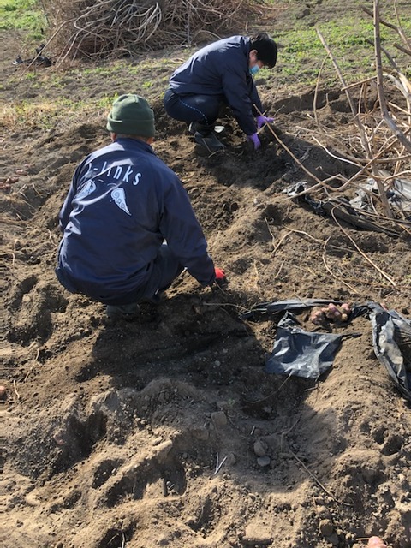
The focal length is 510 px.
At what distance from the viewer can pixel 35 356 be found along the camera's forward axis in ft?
10.6

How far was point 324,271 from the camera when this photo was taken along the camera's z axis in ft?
11.9

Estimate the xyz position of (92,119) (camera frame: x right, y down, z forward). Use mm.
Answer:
(-1356, -1847, 6125)

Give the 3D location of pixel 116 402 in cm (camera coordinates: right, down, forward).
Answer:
(-48, 70, 278)

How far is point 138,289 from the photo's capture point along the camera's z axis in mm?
3111

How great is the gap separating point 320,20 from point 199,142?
5.06m

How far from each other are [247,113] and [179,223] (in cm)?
236

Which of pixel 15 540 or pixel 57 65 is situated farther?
pixel 57 65

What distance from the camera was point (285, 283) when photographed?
3.54 meters

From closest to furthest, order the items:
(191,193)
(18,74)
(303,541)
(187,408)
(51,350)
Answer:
(303,541) < (187,408) < (51,350) < (191,193) < (18,74)

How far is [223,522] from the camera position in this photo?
7.38ft

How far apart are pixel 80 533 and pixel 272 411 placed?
1.12 metres

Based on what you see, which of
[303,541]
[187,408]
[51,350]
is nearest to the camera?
[303,541]

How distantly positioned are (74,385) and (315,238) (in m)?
2.09

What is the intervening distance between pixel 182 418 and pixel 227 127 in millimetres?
3810

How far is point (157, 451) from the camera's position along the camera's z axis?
2.49m

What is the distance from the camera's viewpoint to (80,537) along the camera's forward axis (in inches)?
89.0

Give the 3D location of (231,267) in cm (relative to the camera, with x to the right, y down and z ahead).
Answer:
(19, -5, 373)

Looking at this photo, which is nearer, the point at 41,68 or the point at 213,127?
the point at 213,127

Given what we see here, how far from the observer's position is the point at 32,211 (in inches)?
186

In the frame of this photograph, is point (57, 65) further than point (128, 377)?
Yes

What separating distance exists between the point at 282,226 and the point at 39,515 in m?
2.69

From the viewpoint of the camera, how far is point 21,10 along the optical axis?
12391 millimetres
